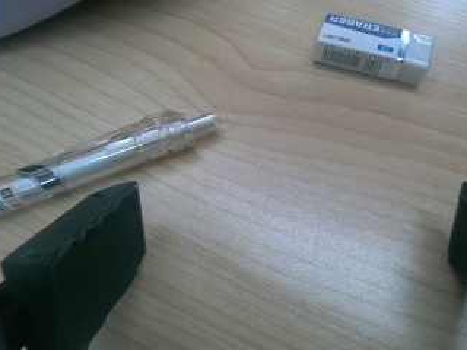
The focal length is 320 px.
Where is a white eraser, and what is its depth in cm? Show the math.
Pixel: (383, 51)
Edges: (319, 37), (430, 61)
Span in pixels = sqrt((430 - 319)^2 + (61 - 37)^2) = 114 px
True span ≈ 4.3 cm
Depth = focal length * true span / span in pixels = 320 * 4.3 / 114 = 12.1 cm
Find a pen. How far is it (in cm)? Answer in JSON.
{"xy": [162, 134], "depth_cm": 10.5}
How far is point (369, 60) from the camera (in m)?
0.122
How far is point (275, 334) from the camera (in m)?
0.088
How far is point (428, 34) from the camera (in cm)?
13.9
